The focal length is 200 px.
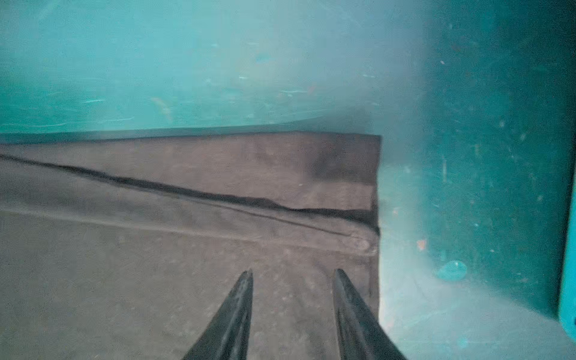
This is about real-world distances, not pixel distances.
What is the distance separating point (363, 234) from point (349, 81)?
3.92 inches

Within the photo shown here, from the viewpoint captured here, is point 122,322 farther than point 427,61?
Yes

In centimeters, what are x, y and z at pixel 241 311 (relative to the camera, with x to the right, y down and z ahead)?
(-1.7, 4.9, 7.4)

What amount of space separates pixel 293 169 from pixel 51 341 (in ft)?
0.919

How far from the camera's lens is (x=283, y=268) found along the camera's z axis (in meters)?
0.160

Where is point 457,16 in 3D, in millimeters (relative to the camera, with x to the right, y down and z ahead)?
(109, -93, 130)

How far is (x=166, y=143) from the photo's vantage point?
15.7 cm

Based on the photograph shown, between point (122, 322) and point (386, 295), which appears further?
point (122, 322)

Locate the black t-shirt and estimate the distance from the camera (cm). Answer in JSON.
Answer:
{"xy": [187, 249], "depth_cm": 16.7}

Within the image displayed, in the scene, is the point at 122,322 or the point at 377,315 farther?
the point at 122,322

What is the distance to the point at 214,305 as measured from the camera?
6.70 inches

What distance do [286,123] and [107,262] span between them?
0.633 ft

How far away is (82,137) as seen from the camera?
0.166 m

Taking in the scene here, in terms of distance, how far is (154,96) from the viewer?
0.156 m

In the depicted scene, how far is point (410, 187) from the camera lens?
0.472 feet

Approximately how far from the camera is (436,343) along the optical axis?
154 mm

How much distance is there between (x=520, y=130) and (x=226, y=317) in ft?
0.649

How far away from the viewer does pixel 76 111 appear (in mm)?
164
